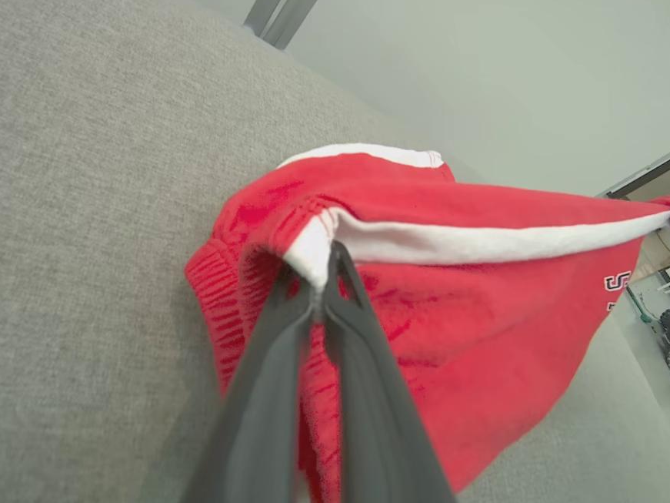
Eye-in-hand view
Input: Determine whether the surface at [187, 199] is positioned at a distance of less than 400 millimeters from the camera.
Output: Yes
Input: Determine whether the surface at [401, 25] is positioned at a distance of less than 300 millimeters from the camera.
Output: No
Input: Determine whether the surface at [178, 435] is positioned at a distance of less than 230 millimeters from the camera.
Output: Yes
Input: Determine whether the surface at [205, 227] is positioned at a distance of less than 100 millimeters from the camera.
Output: No
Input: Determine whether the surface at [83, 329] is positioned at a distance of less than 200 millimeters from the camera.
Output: Yes
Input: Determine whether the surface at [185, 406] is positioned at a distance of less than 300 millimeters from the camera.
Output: Yes
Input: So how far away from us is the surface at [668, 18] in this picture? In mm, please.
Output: 657
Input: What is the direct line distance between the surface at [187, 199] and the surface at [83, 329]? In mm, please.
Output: 72
